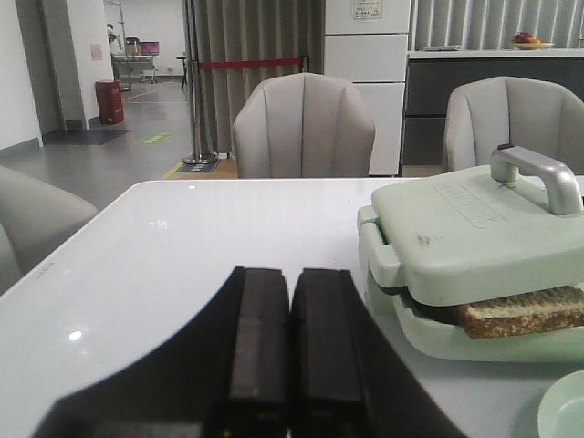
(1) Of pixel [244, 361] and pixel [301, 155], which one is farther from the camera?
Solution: pixel [301, 155]
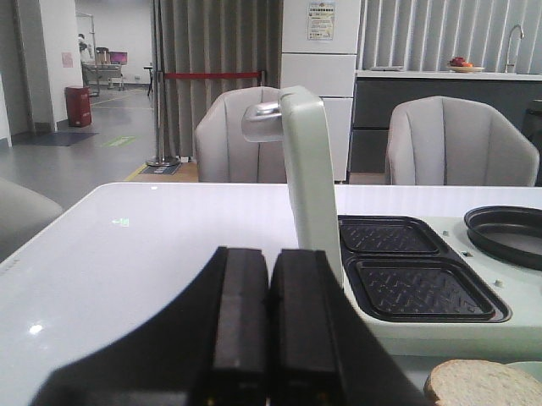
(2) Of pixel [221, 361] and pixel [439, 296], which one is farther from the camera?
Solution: pixel [439, 296]
